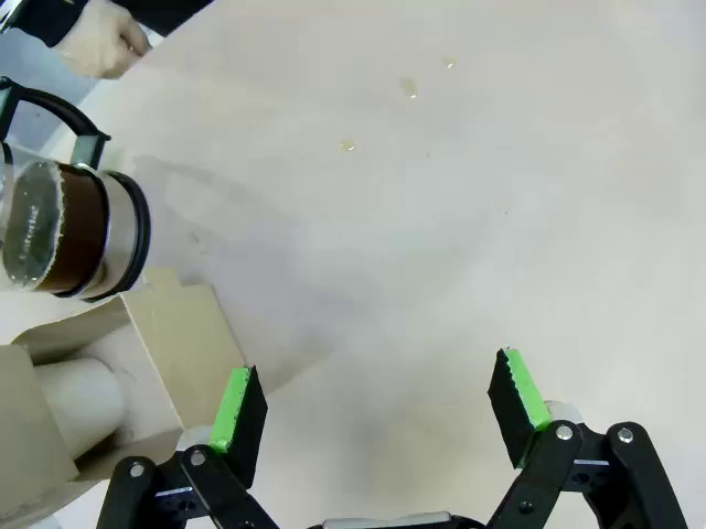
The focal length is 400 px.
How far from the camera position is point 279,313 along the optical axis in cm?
24.3

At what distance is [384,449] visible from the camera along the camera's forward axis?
0.230 meters

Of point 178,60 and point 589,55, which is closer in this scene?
point 589,55

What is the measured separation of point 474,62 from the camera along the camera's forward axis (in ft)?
0.767

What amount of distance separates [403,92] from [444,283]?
0.410ft

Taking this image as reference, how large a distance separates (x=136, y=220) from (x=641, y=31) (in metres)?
0.409

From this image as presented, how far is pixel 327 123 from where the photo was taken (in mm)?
245

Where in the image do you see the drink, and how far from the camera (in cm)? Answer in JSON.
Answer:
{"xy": [66, 236], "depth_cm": 17.6}

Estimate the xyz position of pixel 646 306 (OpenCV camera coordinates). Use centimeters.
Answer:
(19.2, 2.4, 21.1)

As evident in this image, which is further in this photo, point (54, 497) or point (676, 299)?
point (676, 299)

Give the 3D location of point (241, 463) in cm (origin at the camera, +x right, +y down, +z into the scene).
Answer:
(-3.1, 5.4, 10.1)

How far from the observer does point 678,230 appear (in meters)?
0.209

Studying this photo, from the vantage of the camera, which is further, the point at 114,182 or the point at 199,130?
the point at 199,130

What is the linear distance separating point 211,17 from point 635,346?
15.51 inches

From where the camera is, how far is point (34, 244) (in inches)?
6.21

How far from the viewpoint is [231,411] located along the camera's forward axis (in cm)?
10.9

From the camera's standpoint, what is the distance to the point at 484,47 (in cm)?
23.3

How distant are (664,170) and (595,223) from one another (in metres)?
0.076

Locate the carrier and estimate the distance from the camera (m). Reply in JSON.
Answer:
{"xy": [178, 332], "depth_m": 0.185}
